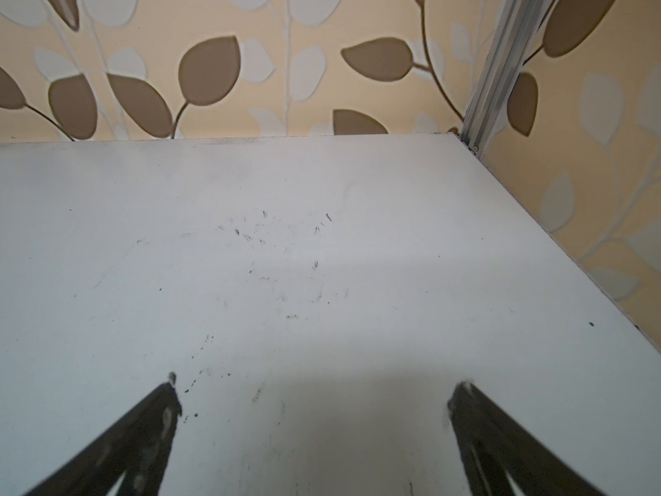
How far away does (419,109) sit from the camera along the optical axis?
468 mm

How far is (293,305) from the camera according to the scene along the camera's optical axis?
0.226 meters

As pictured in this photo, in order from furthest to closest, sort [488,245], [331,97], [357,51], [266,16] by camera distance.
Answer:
1. [331,97]
2. [357,51]
3. [266,16]
4. [488,245]

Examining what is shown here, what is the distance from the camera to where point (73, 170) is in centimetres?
35.0

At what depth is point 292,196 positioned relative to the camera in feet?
1.085

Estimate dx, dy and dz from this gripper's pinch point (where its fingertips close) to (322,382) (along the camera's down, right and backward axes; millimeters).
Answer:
(36, 1, -91)

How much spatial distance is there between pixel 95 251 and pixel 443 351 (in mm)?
319

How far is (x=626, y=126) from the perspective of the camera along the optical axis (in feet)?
0.967

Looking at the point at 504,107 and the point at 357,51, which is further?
the point at 504,107

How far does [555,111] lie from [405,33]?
0.221 metres

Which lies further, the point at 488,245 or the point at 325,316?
the point at 488,245

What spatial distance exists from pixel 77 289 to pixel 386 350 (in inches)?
10.23

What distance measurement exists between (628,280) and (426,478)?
0.296 metres

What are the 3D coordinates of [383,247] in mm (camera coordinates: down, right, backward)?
(0, 51, -277)

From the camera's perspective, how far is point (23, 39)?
348 mm

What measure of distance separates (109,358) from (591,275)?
0.474 meters

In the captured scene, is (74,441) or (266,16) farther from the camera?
(266,16)

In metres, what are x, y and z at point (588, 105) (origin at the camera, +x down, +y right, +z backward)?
(-0.153, 0.292, -0.329)

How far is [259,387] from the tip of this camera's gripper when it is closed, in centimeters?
10.2

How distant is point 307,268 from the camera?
254mm

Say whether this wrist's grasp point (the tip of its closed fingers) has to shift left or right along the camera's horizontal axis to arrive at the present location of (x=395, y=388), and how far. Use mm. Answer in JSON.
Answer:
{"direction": "right", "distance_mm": 49}

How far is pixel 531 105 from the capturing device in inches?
15.98

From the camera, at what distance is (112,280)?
0.764ft

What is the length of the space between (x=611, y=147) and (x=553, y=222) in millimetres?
98

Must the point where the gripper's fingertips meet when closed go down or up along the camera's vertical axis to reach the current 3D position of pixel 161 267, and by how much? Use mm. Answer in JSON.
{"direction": "up", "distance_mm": 32}

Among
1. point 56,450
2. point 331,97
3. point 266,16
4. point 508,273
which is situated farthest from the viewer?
point 331,97

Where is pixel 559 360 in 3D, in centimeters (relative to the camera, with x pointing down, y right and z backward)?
(7.4, 16.0, -20.7)
